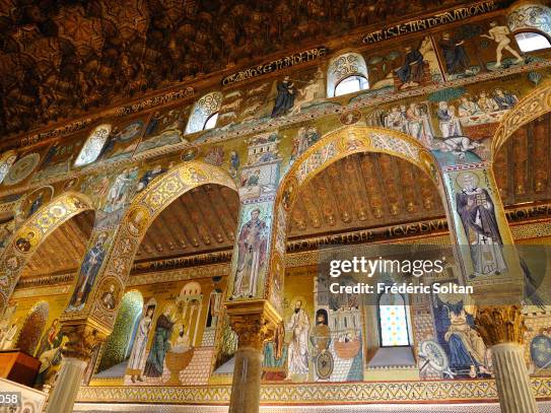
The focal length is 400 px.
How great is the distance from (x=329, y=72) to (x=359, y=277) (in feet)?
16.1

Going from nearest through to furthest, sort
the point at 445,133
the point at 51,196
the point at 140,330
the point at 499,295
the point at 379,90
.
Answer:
the point at 499,295 < the point at 445,133 < the point at 379,90 < the point at 51,196 < the point at 140,330

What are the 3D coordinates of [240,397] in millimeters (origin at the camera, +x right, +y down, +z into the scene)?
(-439, 2419, 5117)

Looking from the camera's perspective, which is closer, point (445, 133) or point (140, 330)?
point (445, 133)

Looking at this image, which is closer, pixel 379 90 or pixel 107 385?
pixel 379 90

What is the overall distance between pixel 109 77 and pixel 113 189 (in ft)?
14.2

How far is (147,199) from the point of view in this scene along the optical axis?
8336mm

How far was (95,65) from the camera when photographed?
11.1 metres

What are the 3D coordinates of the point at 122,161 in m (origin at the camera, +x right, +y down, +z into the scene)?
(-3.47, -1.01, 9.04)

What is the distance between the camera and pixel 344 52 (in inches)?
350

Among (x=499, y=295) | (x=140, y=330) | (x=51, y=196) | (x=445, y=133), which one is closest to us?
(x=499, y=295)

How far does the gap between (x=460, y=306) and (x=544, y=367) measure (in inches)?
68.7

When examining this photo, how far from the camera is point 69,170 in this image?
964 cm

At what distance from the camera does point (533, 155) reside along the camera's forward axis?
29.2 feet

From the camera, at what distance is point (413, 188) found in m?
9.76

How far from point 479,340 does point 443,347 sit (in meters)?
0.70

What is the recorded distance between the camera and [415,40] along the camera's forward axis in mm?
8337

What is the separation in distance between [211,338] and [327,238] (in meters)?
4.01

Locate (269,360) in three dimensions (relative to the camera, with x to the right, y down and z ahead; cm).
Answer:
(-15, 361, 948)

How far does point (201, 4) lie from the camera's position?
10.1m

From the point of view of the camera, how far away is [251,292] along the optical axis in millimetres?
5835

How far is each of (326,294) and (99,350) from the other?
6.93 metres

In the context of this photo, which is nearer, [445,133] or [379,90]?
[445,133]
